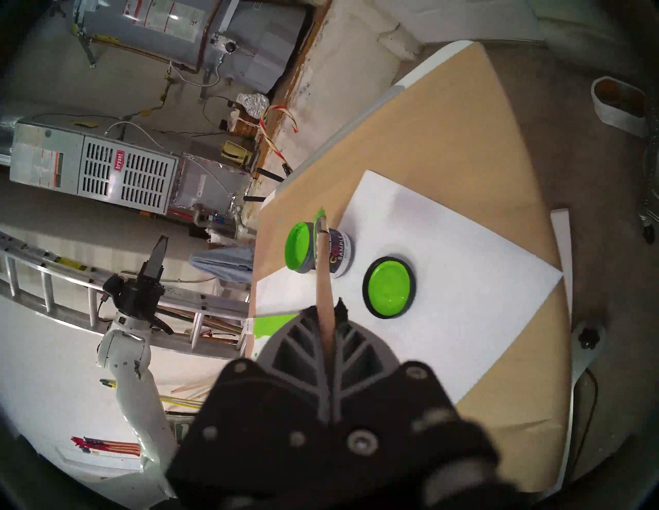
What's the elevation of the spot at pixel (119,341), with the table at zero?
It's 28.5 cm up.
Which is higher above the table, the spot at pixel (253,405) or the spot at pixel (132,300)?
It's the spot at pixel (132,300).
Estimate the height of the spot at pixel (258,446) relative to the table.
It's 21.4 cm up.
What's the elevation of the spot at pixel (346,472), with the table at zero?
It's 20.2 cm up.
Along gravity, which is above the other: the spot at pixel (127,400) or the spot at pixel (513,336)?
It's the spot at pixel (127,400).
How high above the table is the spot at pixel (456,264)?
Its height is 0.0 cm.
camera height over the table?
The camera is at 23.8 cm.
